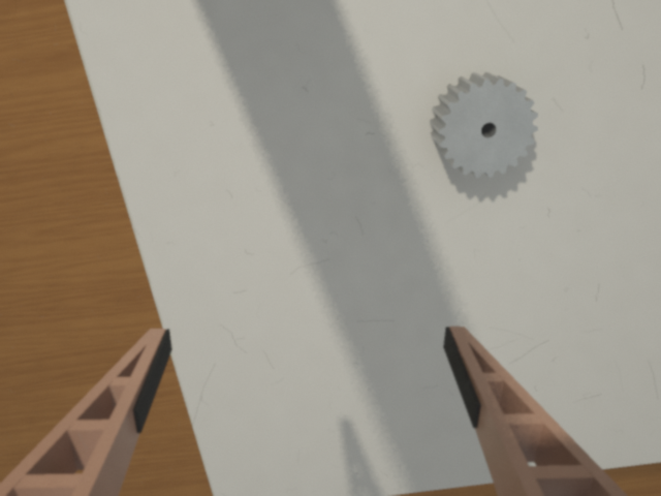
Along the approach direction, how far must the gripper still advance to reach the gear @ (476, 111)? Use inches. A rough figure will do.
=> 6 in.
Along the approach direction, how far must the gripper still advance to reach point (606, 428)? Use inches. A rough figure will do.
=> 7 in.
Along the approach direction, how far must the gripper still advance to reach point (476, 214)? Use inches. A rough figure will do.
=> 7 in.
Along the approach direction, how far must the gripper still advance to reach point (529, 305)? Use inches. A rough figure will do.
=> 7 in.
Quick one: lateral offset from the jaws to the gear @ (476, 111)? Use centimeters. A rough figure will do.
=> Right by 8 cm.
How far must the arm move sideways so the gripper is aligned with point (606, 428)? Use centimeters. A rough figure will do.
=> Right by 21 cm.
